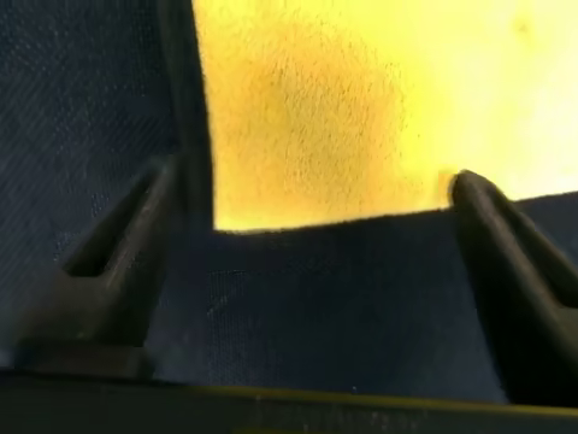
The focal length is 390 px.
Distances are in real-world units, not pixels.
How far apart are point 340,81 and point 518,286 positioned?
7.6 cm

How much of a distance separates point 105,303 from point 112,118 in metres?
0.059

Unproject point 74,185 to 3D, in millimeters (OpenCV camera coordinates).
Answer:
(-62, -9, 110)

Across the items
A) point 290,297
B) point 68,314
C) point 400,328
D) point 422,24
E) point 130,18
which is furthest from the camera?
point 400,328

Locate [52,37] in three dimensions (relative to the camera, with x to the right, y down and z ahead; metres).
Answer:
(-0.061, -0.046, 0.098)

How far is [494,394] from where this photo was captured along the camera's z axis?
0.655 feet

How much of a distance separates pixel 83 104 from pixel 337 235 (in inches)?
3.59

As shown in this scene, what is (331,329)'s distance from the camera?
6.12 inches

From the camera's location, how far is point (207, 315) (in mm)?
138

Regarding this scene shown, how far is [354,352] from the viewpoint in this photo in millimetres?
163

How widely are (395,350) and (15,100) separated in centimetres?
16.4

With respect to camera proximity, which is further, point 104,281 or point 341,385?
point 341,385

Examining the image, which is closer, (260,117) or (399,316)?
(260,117)

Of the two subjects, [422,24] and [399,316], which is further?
[399,316]

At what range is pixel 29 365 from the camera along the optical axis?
60 mm

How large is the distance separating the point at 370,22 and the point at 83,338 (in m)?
0.113

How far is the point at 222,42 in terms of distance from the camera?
10.9 cm

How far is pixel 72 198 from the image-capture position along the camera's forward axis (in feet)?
0.364

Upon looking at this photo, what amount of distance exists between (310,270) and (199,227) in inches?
1.73

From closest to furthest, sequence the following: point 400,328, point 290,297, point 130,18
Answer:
point 130,18 → point 290,297 → point 400,328

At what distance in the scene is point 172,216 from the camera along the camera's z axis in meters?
0.106

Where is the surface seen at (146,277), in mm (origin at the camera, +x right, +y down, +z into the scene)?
(-33, 14, 89)

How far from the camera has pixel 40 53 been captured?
0.322 ft
